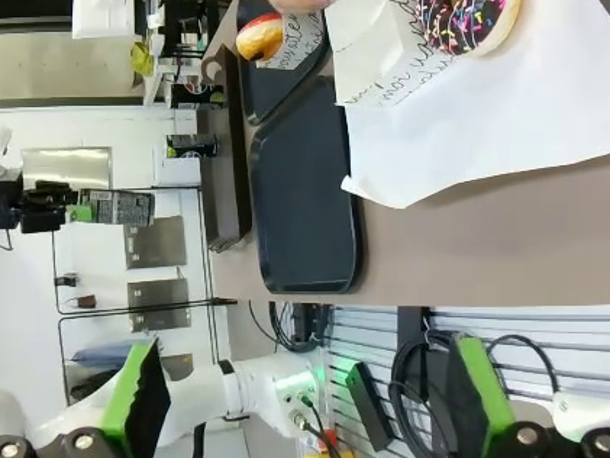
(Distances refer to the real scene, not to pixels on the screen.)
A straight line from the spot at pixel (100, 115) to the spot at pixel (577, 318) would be three thousand three hundred ninety-four millimetres long.
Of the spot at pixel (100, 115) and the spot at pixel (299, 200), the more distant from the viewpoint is the spot at pixel (100, 115).
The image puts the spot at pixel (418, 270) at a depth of four hundred seventy millimetres.
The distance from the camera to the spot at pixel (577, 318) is four hundred thirty-eight millimetres.
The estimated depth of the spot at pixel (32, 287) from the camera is three thousand forty-five millimetres.
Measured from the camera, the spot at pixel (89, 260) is three thousand one hundred sixty millimetres away.
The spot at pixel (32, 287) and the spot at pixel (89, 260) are four hundred nineteen millimetres apart.
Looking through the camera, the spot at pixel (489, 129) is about three hundred forty-nine millimetres away.
